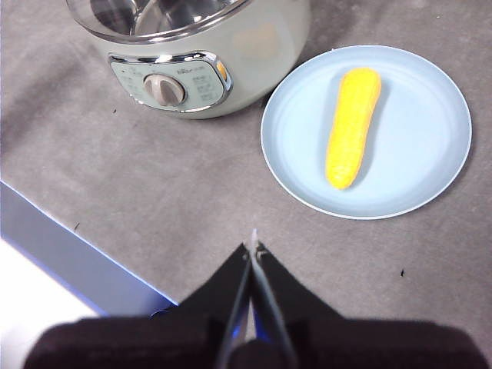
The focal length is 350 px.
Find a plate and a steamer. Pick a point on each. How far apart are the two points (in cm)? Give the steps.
Plate: pixel (431, 115), depth ≈ 35.8 cm
Steamer: pixel (254, 61), depth ≈ 34.5 cm
Offset in the image plane ≈ 18.9 cm
Depth offset = 35.8 - 34.5 = 1.3 cm
Total distance = √(offset in the image plane² + depth offset²) = √(18.9² + 1.3²) = 18.9 cm
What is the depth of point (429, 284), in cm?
30.0
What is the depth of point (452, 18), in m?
0.41
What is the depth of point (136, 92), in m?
0.37
